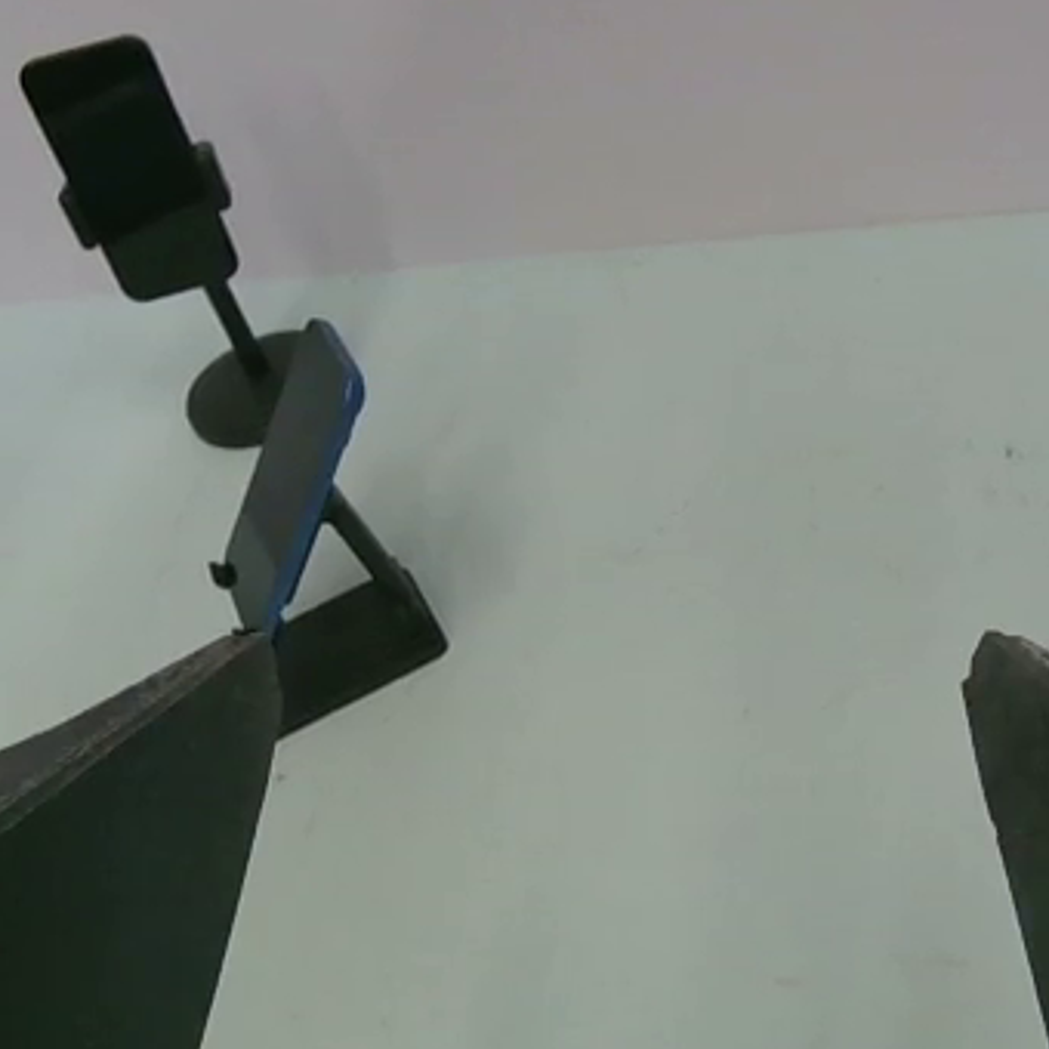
<question>Given the phone stand near <356, 643>, is the dark phone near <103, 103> left or right of it in the image?</question>
<answer>Left</answer>
<question>Is the dark phone narrower than a width of 2.9 cm?</question>
<answer>Nope</answer>
<question>The round-based stand near <232, 405> won't move. To reach it, does the dark phone go up or down in the image?</question>
<answer>Down</answer>
<question>How must the round-based stand near <232, 405> translate in the camera frame (left/right, up/down, forward/back) to arrive where the phone stand near <356, 643> is? A rough figure will do.</question>
<answer>Right 12 cm, down 14 cm, back 17 cm</answer>
